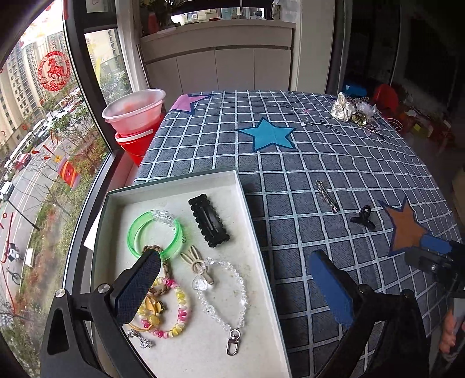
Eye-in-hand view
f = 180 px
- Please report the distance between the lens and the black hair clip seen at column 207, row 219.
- Around 22.6 cm.
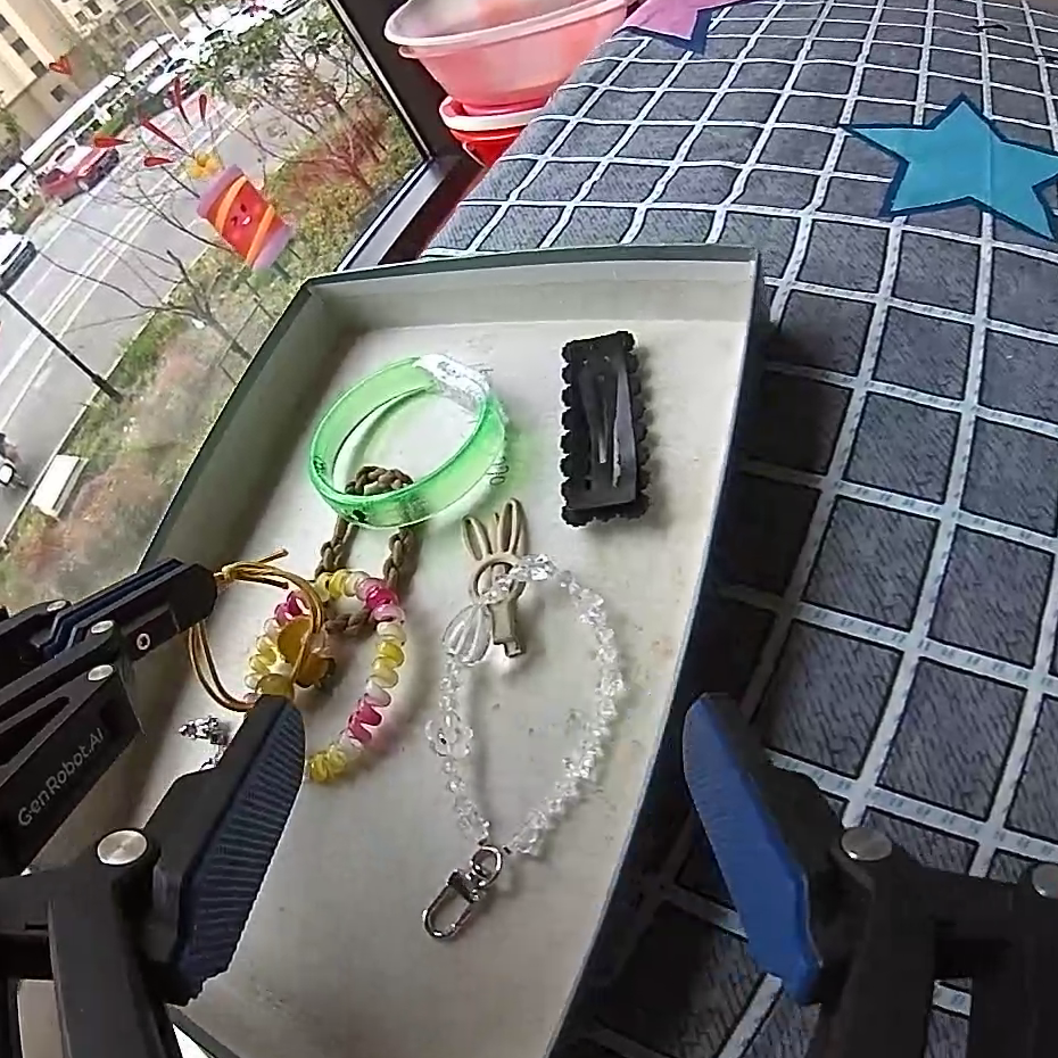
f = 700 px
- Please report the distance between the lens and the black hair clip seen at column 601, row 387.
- Around 23.9 cm.
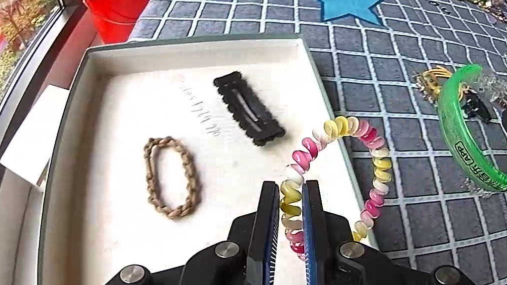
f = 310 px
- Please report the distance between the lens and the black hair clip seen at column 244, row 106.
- Around 25.1 cm.
